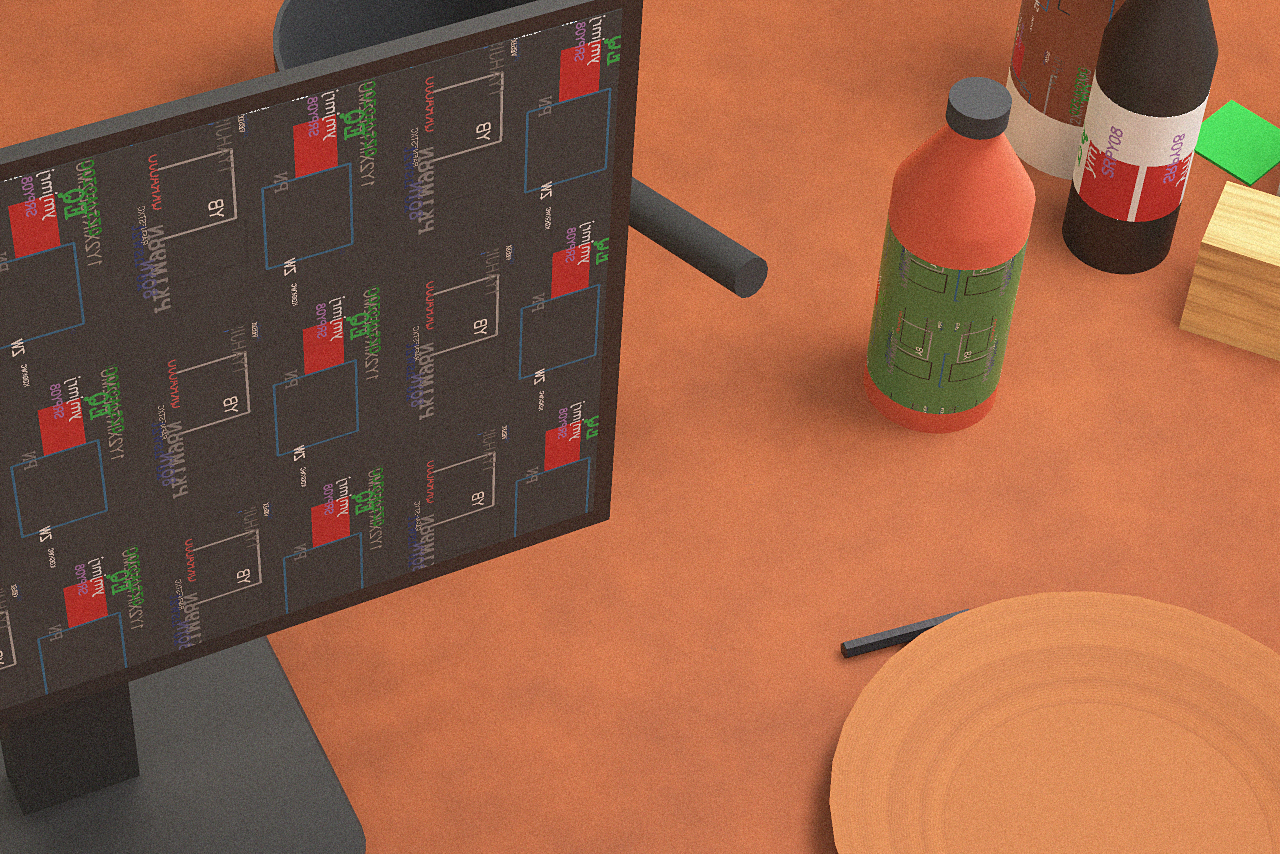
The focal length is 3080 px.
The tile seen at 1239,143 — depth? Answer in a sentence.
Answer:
The tile seen at 1239,143 is at a depth of 1.74 metres.
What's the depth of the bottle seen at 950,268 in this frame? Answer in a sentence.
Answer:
The distance between the lens and the bottle seen at 950,268 is 1.50 metres.
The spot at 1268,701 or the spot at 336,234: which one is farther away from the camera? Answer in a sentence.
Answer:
Ranking the spot at 1268,701 and the spot at 336,234 by depth, the farther comes out as the spot at 1268,701.
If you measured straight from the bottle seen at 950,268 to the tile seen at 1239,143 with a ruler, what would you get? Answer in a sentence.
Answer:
From the bottle seen at 950,268 to the tile seen at 1239,143 it is 0.32 metres.
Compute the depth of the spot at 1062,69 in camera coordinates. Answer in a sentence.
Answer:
The distance between the lens and the spot at 1062,69 is 1.66 metres.
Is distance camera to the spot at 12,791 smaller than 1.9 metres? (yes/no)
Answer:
yes
